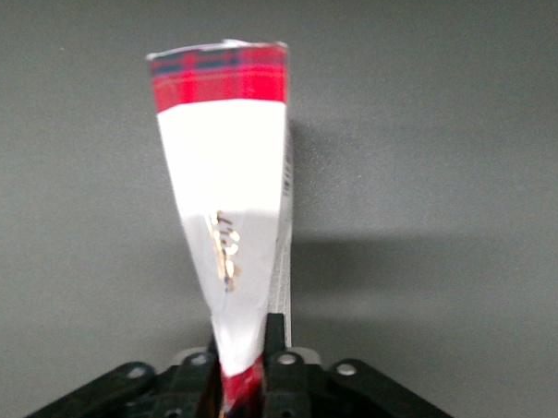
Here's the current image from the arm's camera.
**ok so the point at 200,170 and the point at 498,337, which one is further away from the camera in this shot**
point at 498,337

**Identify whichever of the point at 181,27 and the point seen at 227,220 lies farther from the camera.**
point at 181,27

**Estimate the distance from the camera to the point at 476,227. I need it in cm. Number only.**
19.9

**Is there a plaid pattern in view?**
Yes, a red plaid band.

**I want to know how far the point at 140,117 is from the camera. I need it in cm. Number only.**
21.1

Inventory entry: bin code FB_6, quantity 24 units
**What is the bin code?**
The bin code is FB_6.

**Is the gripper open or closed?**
Mostly closed, around the package.

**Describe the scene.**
A white package with a red plaid band at one end and shiny gold markings stands out against a plain grey surface. Its red lower end is at the black gripper fingers at the bottom of the photo. A soft shadow falls to the right of the package.

